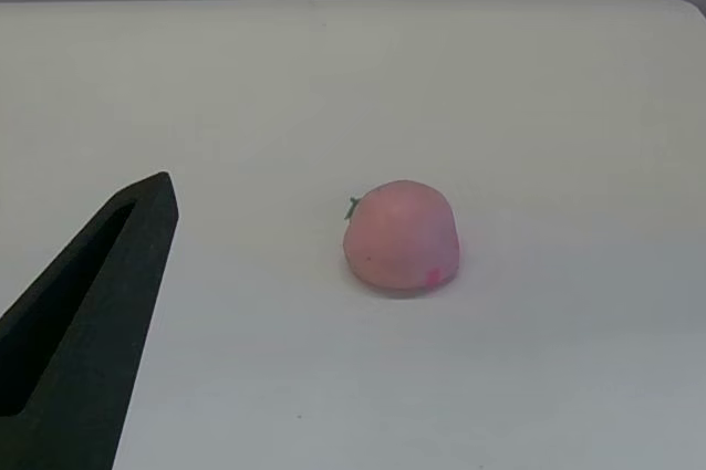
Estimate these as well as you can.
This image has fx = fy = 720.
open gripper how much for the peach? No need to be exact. 6 cm.
